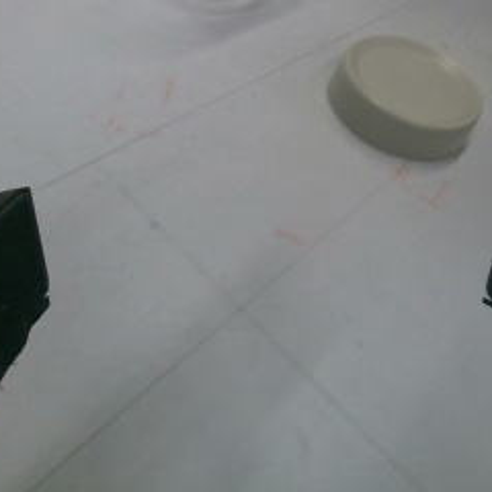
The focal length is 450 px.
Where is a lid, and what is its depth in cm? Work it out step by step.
Position in the image: (404, 97)
Edges: (339, 65), (471, 131)
Size in pixels = √((471 − 339)² + (131 − 65)²) = 148 px
Physical size ≈ 7.8 cm
Distance = focal length × physical size / size in pixels = 450 × 7.8 / 148 = 23.7 cm
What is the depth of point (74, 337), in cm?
15.2
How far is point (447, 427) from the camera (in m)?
0.160
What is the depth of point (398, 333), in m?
0.178
